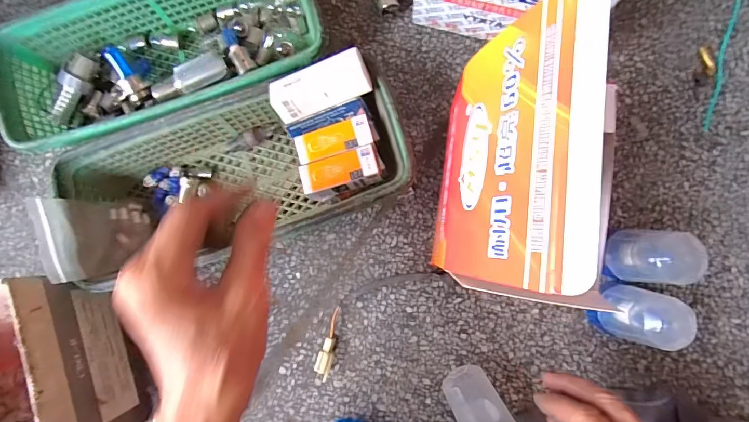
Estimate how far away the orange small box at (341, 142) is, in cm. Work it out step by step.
Opposite edges: (296, 152), (373, 126)
True size ≈ 7.0 cm
Apparent size = √((373 - 296)² + (152 - 126)²) = 81 px
Focal length ≈ 390 px
Depth = focal length × true size / apparent size = 390 × 7.0 / 81 = 33.7 cm
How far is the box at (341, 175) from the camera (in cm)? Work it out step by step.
Opposite edges: (301, 186), (381, 161)
True size ≈ 7.1 cm
Apparent size = √((381 - 301)² + (186 - 161)²) = 84 px
Depth = focal length × true size / apparent size = 390 × 7.1 / 84 = 33.0 cm
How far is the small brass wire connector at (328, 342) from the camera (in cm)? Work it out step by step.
Opposite edges: (340, 307), (318, 374)
True size ≈ 6.6 cm
Apparent size = √((340 - 318)² + (374 - 307)²) = 71 px
Depth = focal length × true size / apparent size = 390 × 6.6 / 71 = 36.3 cm
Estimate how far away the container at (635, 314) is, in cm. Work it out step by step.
Opposite edges: (586, 311), (693, 341)
True size ≈ 9.1 cm
Apparent size = √((693 - 586)² + (341 - 311)²) = 111 px
Depth = focal length × true size / apparent size = 390 × 9.1 / 111 = 32.0 cm
